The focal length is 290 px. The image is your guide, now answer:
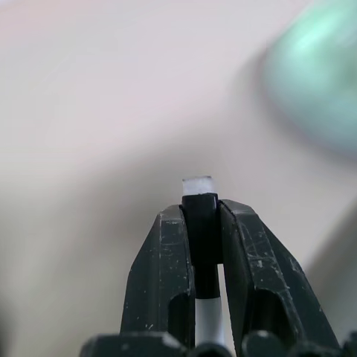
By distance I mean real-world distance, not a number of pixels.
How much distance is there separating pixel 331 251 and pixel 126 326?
0.156 meters

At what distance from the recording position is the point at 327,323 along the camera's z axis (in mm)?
58

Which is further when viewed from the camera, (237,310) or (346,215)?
(346,215)

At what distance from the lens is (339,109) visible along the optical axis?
9.25 inches

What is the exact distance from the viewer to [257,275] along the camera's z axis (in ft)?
0.211

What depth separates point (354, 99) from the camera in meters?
0.237

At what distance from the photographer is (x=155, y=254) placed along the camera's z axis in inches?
2.83

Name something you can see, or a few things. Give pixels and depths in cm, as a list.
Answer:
- black-capped marker (201, 227): 9.5 cm

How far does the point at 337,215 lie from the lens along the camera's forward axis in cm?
18.8

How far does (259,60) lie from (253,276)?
263 millimetres

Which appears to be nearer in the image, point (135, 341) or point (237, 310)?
point (135, 341)

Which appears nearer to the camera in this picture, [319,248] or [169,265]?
[169,265]

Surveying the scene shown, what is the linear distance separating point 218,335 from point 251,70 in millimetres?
243

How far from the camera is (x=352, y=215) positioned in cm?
18.7

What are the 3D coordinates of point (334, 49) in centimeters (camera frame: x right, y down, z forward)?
(14.2, -11.8, 26.8)

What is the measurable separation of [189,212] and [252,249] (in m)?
0.030

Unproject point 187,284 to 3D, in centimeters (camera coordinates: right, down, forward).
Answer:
(0.2, 2.3, 6.3)

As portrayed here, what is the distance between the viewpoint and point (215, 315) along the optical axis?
9.6 centimetres
